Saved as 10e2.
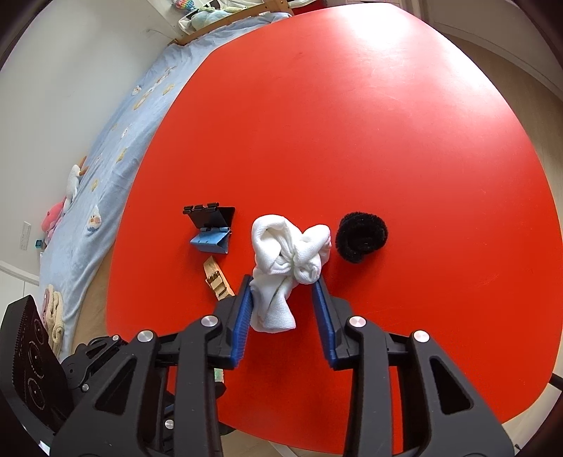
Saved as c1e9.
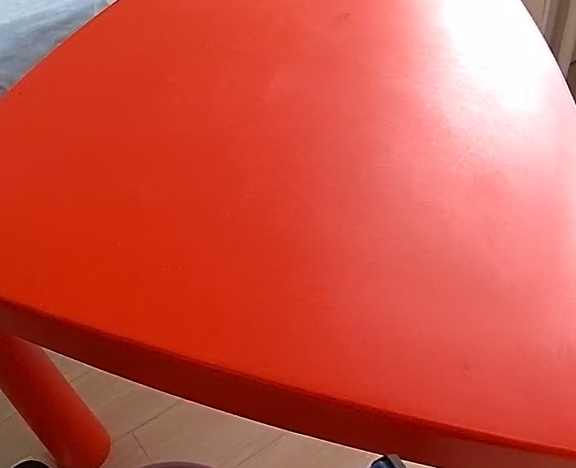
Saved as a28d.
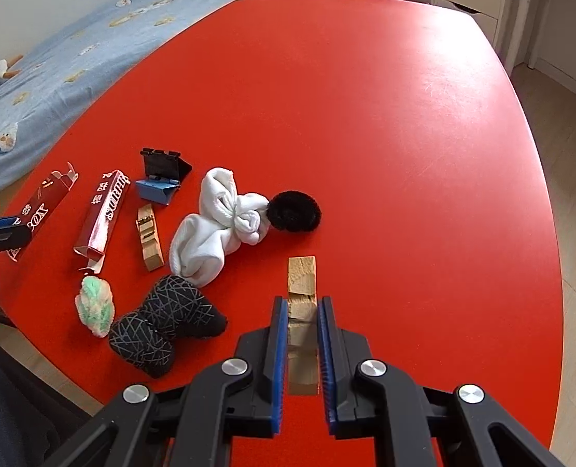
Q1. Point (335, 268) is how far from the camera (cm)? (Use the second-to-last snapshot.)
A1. 27.1 cm

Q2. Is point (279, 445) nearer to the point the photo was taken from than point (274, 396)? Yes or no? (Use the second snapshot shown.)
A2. no

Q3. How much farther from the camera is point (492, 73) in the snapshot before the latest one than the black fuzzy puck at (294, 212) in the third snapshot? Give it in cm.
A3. 25.4 cm

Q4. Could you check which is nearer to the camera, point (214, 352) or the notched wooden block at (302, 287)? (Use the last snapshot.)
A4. the notched wooden block at (302, 287)

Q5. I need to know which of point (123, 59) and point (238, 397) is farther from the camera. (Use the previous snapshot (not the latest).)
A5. point (123, 59)

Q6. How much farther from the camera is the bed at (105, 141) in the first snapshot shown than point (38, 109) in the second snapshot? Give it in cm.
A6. 55.9 cm

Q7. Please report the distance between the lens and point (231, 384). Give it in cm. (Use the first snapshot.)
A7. 12.7 cm

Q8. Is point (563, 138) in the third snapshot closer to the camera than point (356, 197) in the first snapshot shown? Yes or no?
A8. no

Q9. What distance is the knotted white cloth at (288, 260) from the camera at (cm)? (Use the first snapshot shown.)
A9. 10.1 cm

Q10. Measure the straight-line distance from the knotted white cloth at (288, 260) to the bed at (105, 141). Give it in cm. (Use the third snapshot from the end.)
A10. 152.0 cm

